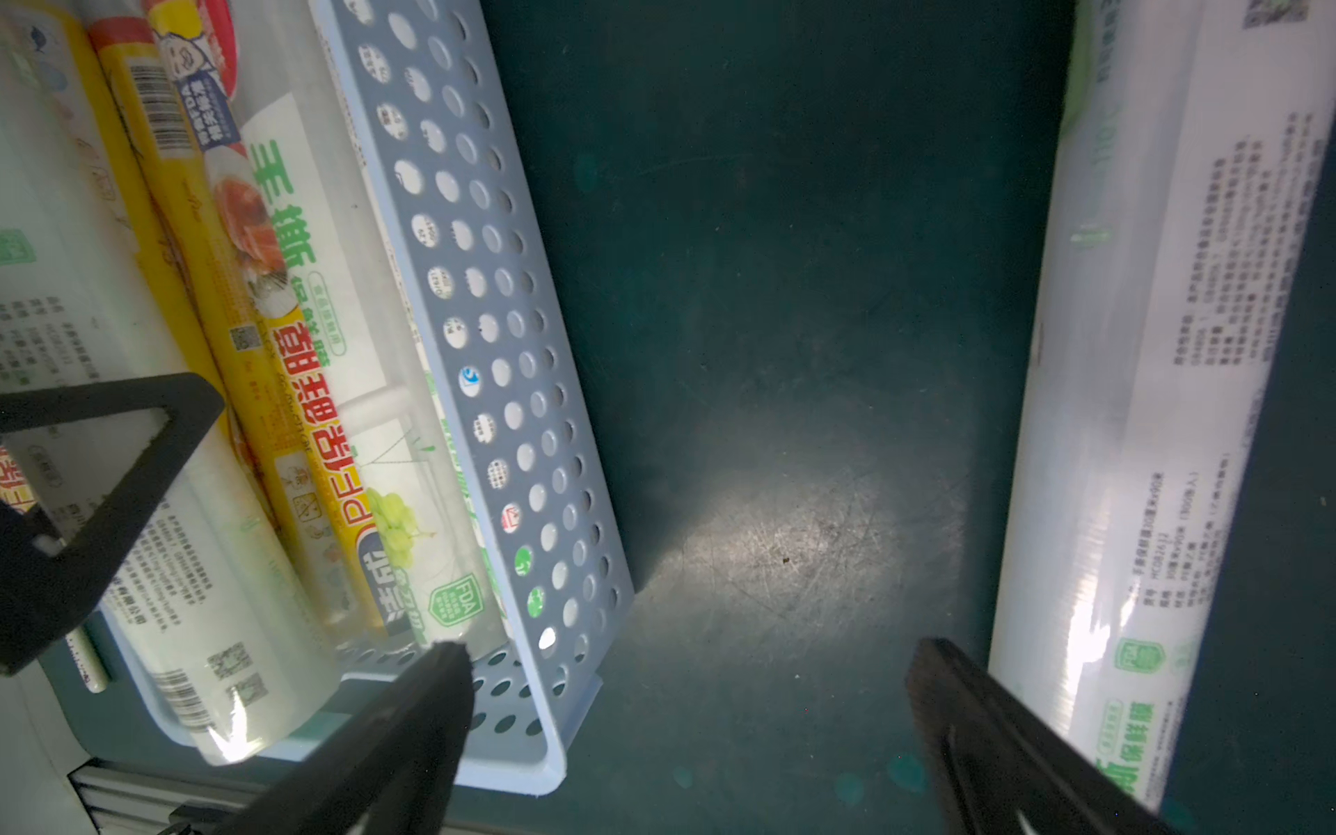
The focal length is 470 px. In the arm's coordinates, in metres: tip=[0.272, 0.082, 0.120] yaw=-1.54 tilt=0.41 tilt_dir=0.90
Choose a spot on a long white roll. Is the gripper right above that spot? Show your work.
Long white roll: at (1199, 85)
Going straight down, the gripper lands at: (770, 482)
Error right in the image ≈ 0.097 m
Error up in the image ≈ 0.115 m
Image right, in the arm's axes = (cos(yaw), sin(yaw)) = (cos(-1.54), sin(-1.54)) = (0.031, -1.000)
Image up, in the arm's axes = (-sin(yaw), cos(yaw)) = (1.000, 0.031)
Move = error right × image right + error up × image up = 0.097 × (0.031, -1.000) + 0.115 × (1.000, 0.031) = (0.118, -0.093) m
Goal = tip + move = (0.272, 0.082) + (0.118, -0.093) = (0.390, -0.011) m
Length of the move = √(0.118² + (-0.093)²) = 0.150 m
Lined up (within 0.02 m)? 0.150 ≥ 0.02, so no
